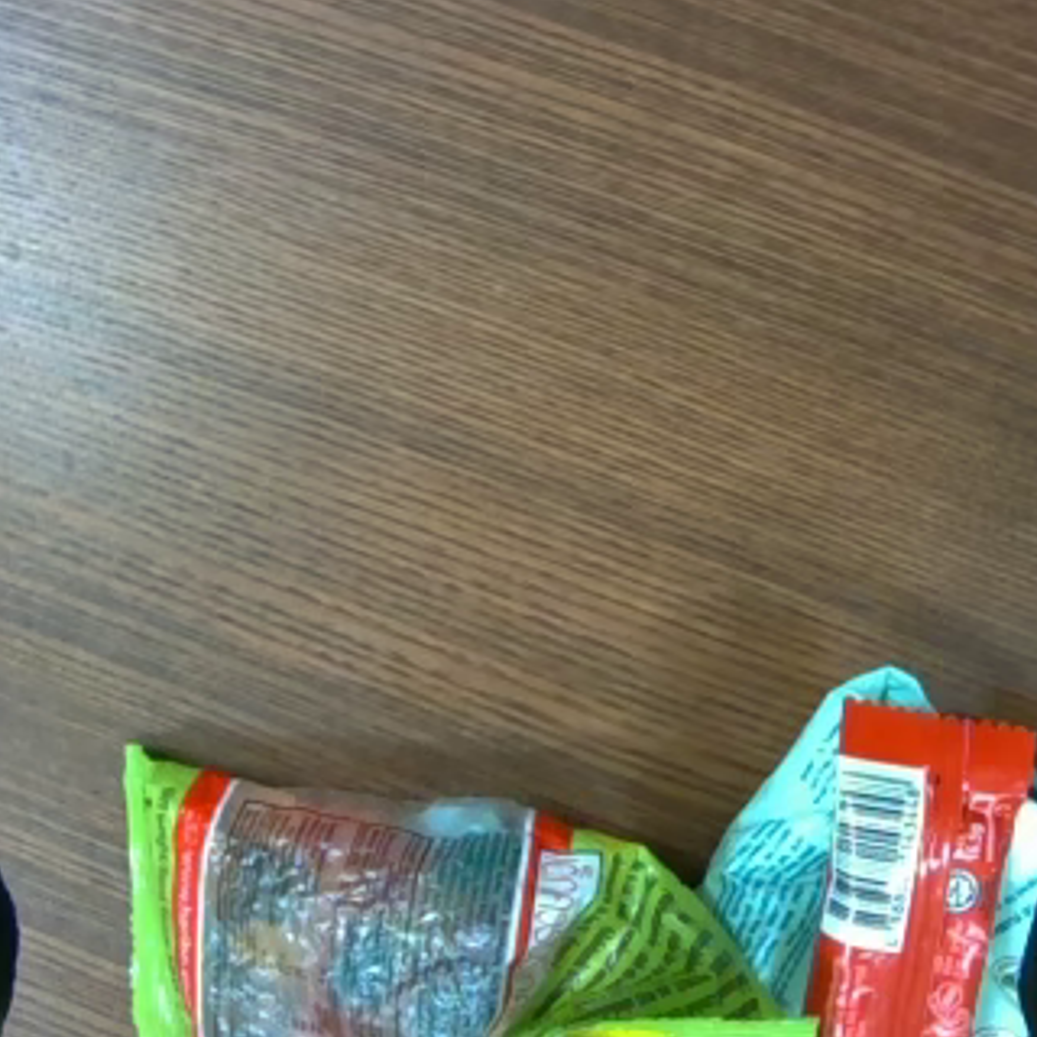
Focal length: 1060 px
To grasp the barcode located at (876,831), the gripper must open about 0.014 m.
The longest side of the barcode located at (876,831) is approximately 0.033 m.
